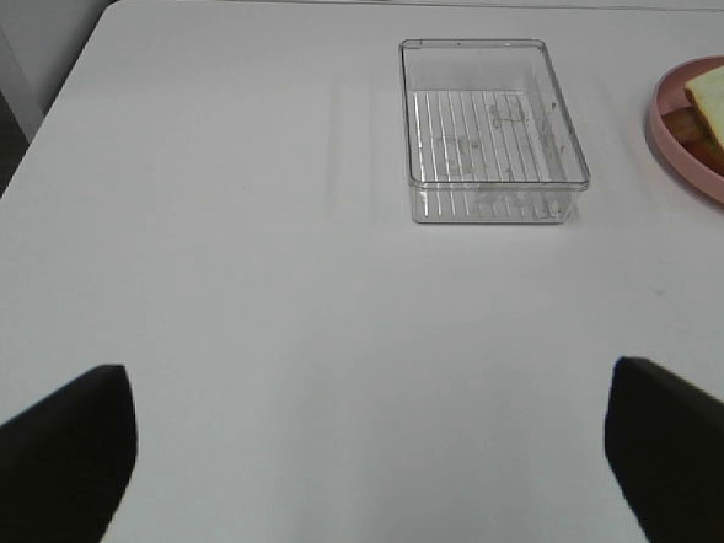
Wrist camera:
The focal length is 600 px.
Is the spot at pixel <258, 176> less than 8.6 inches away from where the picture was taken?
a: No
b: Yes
a: No
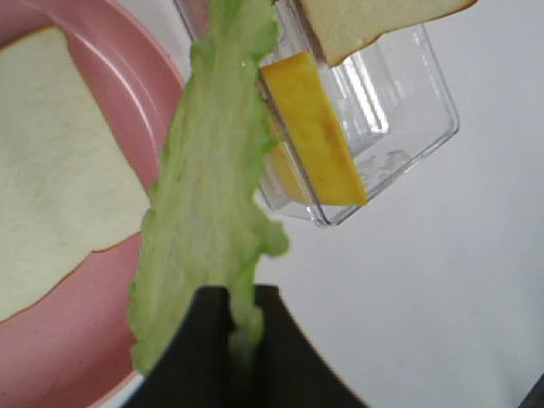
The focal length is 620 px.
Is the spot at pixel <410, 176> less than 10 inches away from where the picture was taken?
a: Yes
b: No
b: No
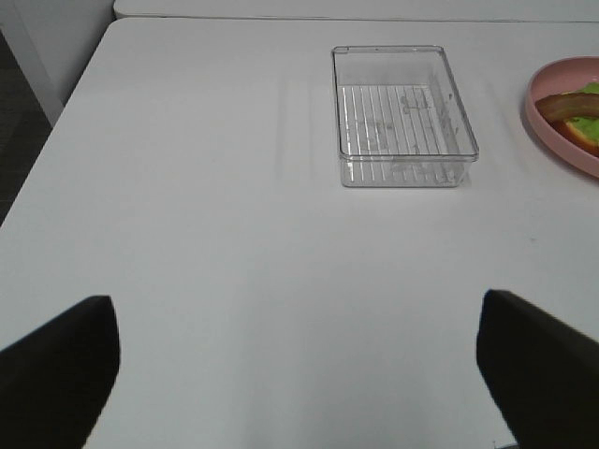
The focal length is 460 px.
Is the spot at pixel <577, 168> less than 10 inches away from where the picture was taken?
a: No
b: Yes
a: No
